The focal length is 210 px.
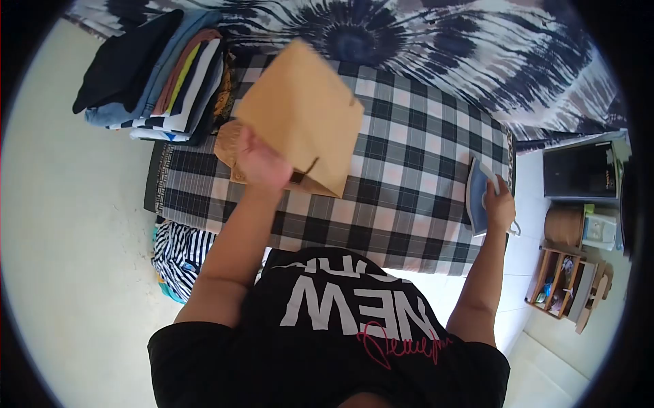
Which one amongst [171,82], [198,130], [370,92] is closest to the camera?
[171,82]

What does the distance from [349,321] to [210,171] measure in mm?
458

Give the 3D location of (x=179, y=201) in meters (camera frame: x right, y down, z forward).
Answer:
(-0.376, -0.021, 0.478)

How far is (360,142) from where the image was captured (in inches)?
18.31

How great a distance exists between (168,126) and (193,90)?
87mm

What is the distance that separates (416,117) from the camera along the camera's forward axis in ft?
1.516

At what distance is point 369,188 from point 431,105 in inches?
12.00

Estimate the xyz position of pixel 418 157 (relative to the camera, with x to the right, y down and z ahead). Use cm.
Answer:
(24.9, -12.8, 46.5)

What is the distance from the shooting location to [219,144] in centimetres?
45.4

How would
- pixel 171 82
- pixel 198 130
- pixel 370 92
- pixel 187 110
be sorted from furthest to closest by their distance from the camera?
pixel 370 92, pixel 198 130, pixel 187 110, pixel 171 82

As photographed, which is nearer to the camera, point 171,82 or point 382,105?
point 171,82

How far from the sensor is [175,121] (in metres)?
0.313

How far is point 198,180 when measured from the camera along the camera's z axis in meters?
0.476

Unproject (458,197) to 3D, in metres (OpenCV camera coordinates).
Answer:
(0.374, -0.031, 0.465)

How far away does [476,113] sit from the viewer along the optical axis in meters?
0.456

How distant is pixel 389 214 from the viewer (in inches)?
18.44

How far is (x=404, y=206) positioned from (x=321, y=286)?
30.6 centimetres

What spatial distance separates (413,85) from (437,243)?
432mm

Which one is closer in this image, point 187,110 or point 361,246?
point 187,110

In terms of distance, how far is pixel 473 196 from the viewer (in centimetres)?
43.8

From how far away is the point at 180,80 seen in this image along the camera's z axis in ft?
0.898

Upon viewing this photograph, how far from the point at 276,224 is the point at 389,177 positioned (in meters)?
0.282

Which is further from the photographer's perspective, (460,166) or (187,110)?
(460,166)
